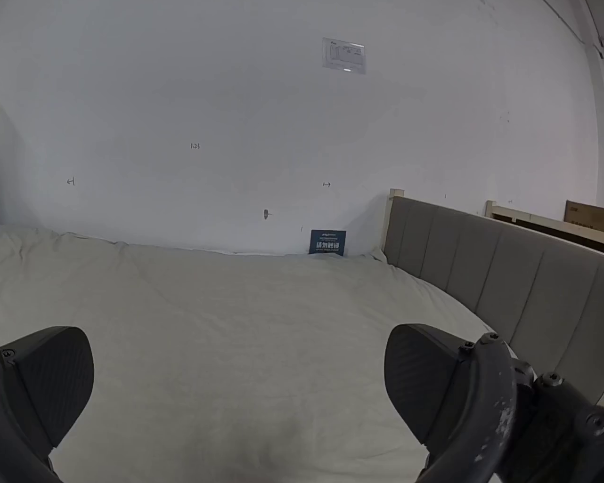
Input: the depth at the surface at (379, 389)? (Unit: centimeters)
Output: I'd say 48 cm.
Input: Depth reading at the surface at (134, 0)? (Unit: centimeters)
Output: 74 cm from the camera.
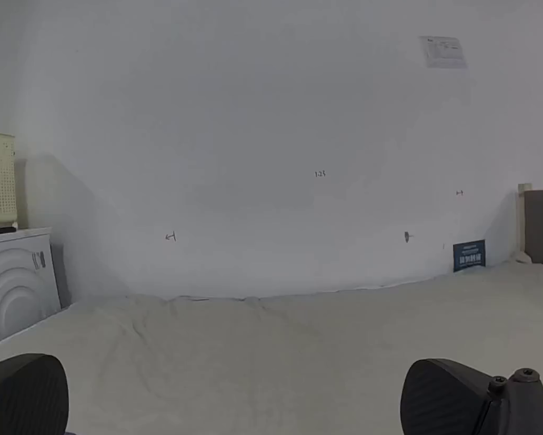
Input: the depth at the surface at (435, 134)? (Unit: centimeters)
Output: I'd say 114 cm.
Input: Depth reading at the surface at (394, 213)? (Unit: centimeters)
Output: 117 cm from the camera.
